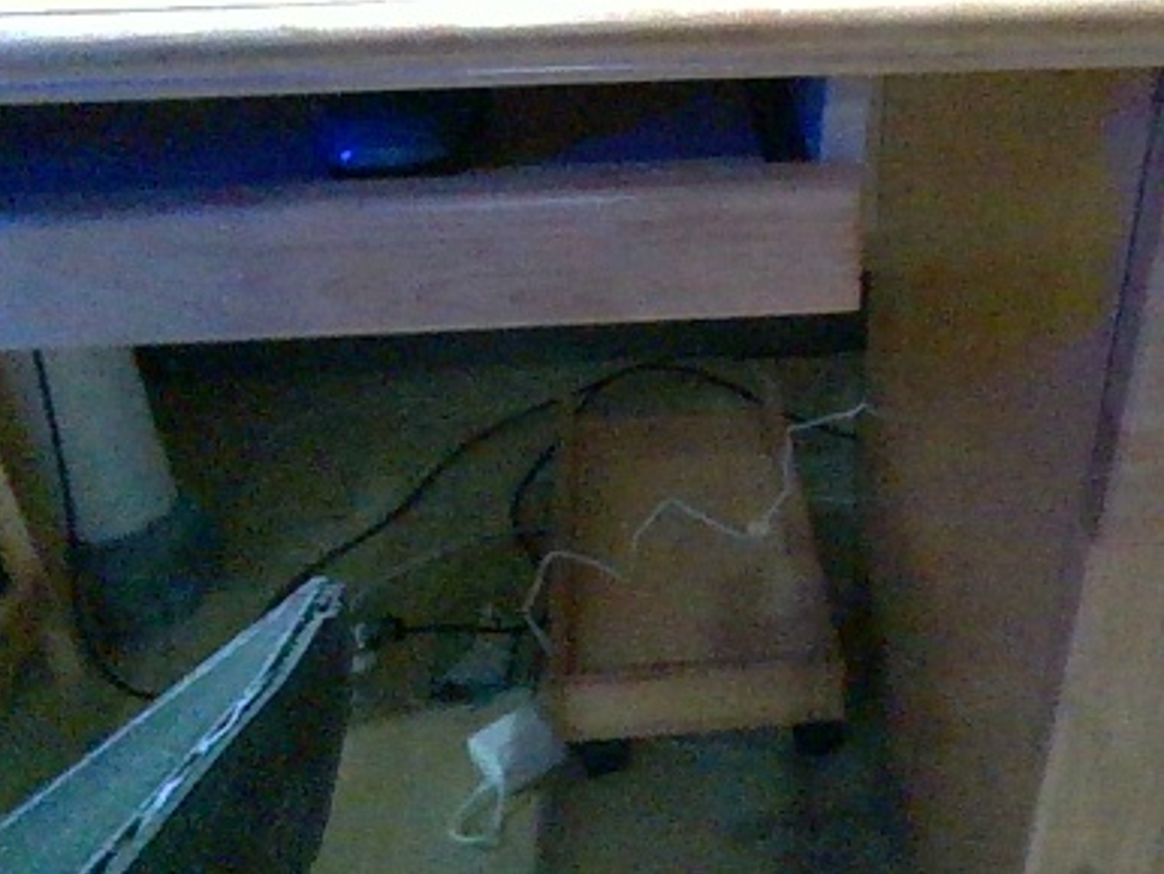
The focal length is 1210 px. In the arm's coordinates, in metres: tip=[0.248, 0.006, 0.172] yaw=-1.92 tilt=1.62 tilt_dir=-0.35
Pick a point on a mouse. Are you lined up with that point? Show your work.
Mouse: at (393, 143)
Where the gripper would land, going straight down: (827, 781)
Gap right in the picture ≈ -0.112 m
Gap up in the picture ≈ 0.276 m
Picture right, in the arm's axes = (cos(yaw), sin(yaw)) = (cos(-1.92), sin(-1.92)) = (-0.342, -0.940)
Picture up, in the arm's axes = (-sin(yaw), cos(yaw)) = (0.940, -0.342)
Move = gap right × picture right + gap up × picture up = -0.112 × (-0.342, -0.940) + 0.276 × (0.940, -0.342) = (0.298, 0.011) m
Target = tip + move = (0.248, 0.006) + (0.298, 0.011) = (0.546, 0.017) m
Length of the move = √(0.298² + 0.011²) = 0.298 m
Lined up (within 0.02 m)? 0.298 ≥ 0.02, so no
